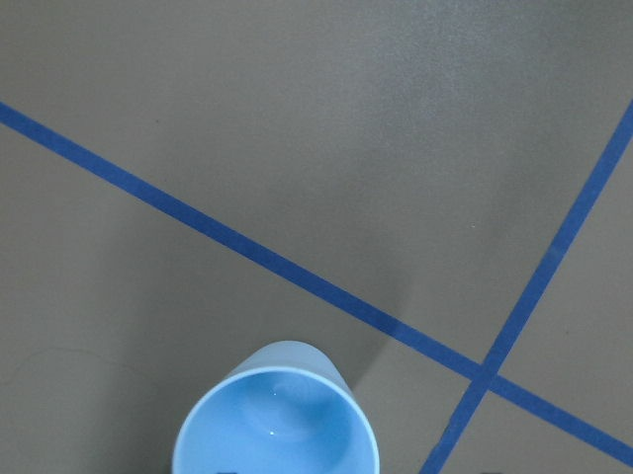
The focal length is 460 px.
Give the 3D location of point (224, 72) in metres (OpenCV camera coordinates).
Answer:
(-0.050, -0.088, 0.245)

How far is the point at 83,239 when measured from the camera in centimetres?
25.0

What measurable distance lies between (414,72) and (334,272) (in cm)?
11.6

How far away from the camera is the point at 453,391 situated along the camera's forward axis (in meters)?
0.252

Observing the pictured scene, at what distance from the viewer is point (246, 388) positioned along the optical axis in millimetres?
249

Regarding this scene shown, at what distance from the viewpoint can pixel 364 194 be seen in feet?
0.812

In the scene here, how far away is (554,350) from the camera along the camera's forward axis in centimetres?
25.1

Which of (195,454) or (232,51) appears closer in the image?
(195,454)

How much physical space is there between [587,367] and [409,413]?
10.1cm

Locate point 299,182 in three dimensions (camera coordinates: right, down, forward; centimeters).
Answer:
(-1.0, -2.9, 24.7)

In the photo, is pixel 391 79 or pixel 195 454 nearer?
pixel 195 454

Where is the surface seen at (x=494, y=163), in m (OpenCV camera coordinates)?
(0.096, -0.039, 0.246)

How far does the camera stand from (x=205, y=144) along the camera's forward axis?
0.247m

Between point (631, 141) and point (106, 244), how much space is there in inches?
11.44

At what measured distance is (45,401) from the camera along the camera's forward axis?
25.4cm

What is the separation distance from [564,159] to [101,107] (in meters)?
0.252

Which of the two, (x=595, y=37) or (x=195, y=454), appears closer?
(x=195, y=454)

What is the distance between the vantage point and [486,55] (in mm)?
244

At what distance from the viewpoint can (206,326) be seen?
0.825 feet

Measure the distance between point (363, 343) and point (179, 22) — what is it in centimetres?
20.0

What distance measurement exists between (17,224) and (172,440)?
147mm
